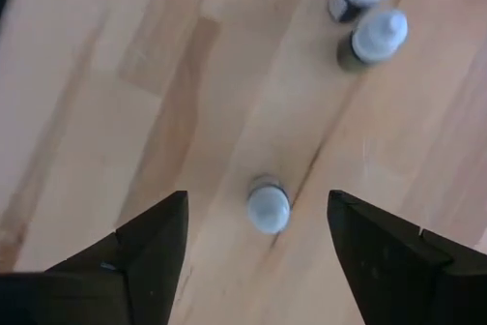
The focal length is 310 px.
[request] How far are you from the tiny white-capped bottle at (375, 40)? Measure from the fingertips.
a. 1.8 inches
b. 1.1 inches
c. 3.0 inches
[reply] c
